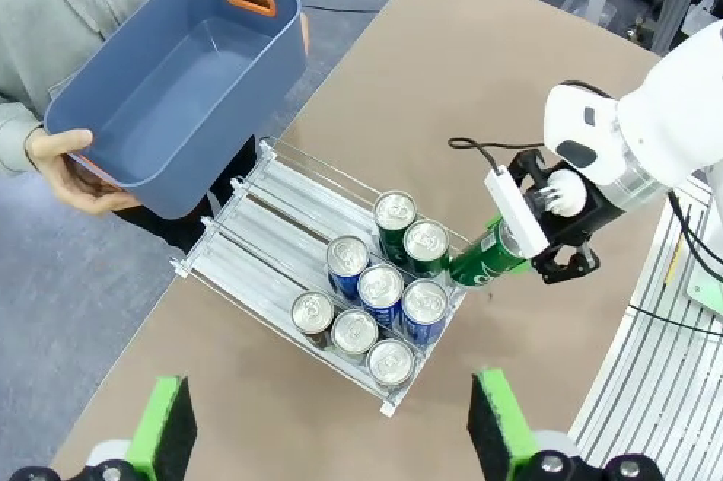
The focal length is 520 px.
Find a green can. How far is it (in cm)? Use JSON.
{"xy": [494, 255], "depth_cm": 54.3}
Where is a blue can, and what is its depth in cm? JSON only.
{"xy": [349, 252], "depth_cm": 60.0}
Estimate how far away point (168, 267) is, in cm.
177.1
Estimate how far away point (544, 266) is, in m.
0.503
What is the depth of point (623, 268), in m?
0.684
